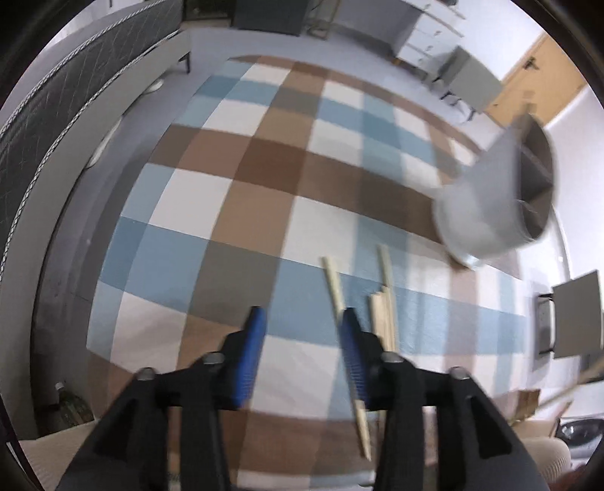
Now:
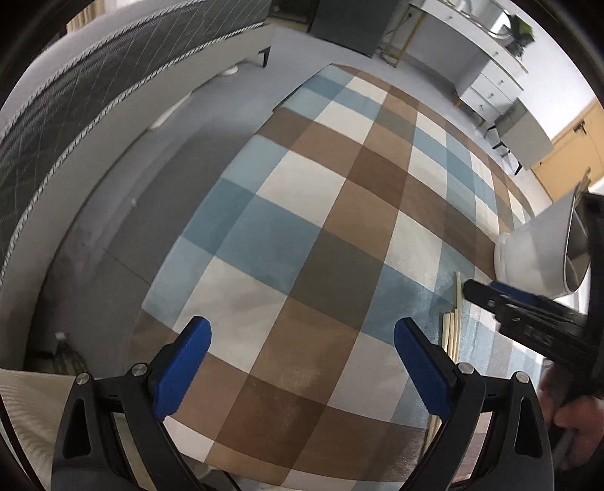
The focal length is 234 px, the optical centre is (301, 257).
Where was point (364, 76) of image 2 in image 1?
[265, 61]
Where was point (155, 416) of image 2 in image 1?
on the gripper
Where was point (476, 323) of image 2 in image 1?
[418, 298]
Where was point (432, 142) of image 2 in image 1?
[343, 108]
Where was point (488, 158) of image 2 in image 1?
[421, 110]
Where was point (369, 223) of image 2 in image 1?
[260, 219]
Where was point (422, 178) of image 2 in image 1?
[327, 151]
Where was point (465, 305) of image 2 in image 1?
[398, 280]
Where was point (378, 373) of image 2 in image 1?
[297, 373]
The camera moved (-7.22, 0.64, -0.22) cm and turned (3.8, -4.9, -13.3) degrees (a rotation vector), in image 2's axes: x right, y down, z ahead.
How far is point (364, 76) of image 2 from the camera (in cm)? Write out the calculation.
In image 1: (265, 61)
Lens distortion: too large to triangulate
Depth ≈ 30.9 cm
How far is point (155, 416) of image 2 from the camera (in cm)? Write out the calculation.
In image 1: it moves with the camera, so can't triangulate
Depth ≈ 4.7 cm
